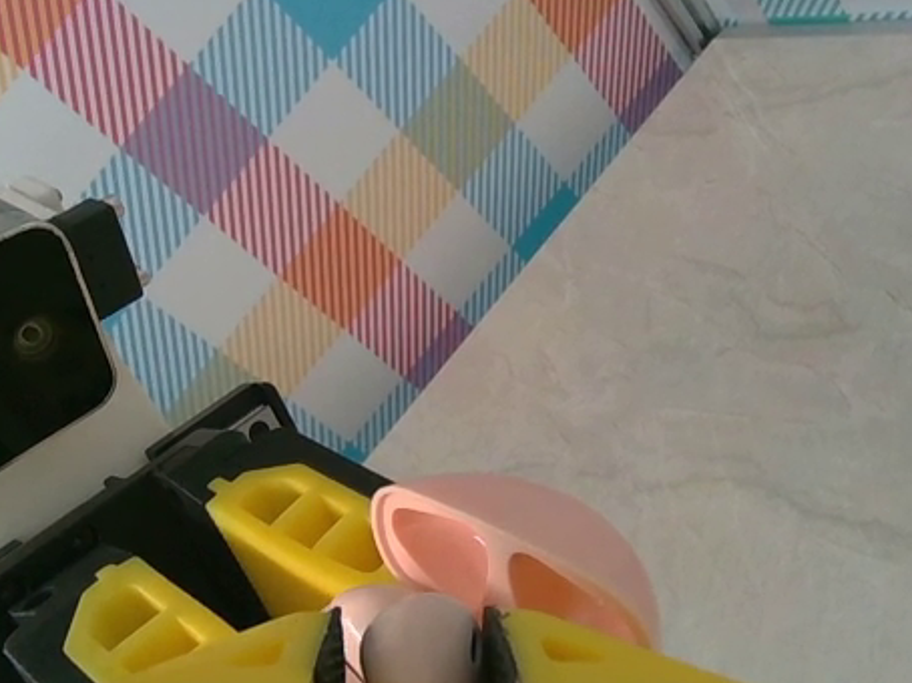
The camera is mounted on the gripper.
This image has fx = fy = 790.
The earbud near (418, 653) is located 1.3 cm from the end effector's fingertips.
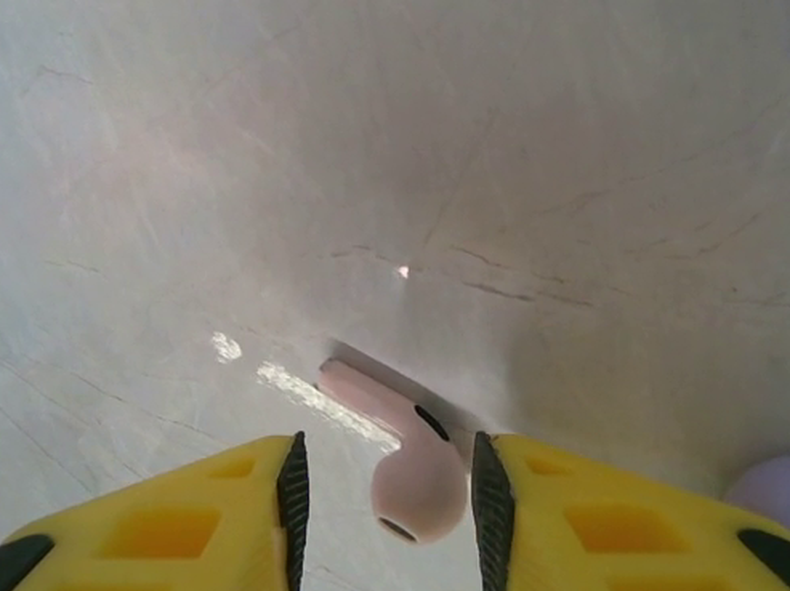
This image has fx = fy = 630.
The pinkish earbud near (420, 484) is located 0.8 cm from the end effector's fingertips.
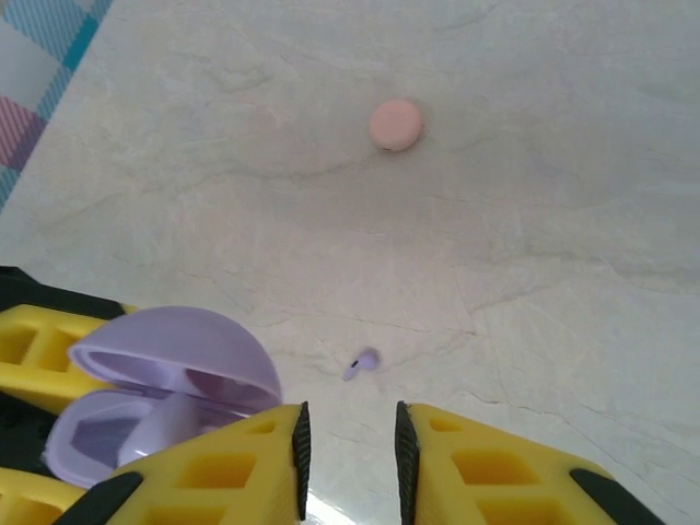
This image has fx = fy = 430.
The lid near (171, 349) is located 4.1 cm from the end effector's fingertips.
